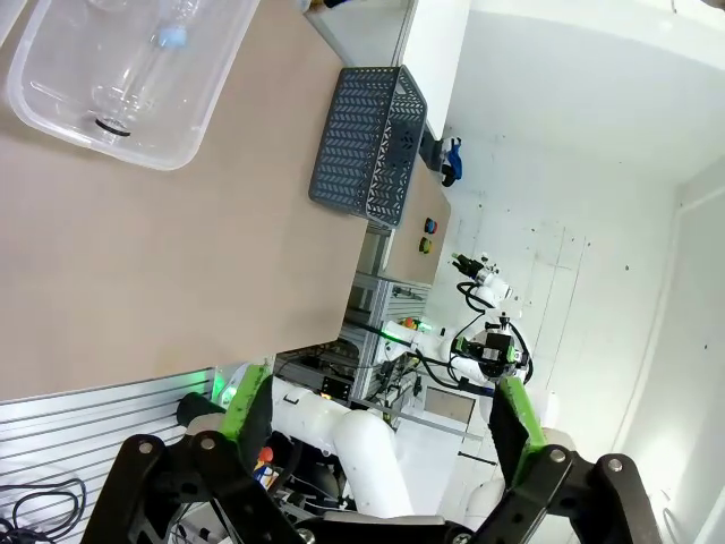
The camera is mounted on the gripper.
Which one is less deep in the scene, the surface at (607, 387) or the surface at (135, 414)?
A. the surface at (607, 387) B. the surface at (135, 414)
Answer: B
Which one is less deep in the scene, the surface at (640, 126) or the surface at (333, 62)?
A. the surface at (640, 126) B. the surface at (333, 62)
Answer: B
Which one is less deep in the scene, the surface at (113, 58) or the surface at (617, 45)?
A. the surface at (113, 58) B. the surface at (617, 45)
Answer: A
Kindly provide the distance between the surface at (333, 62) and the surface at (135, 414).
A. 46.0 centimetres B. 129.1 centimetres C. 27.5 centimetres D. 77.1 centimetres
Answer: D
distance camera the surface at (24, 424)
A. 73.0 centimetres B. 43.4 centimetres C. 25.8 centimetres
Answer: B
